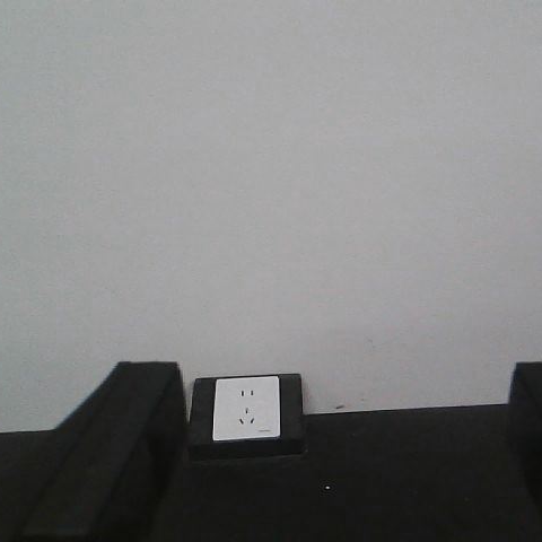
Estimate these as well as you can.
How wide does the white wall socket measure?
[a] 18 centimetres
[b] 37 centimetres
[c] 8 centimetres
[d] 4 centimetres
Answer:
[c]
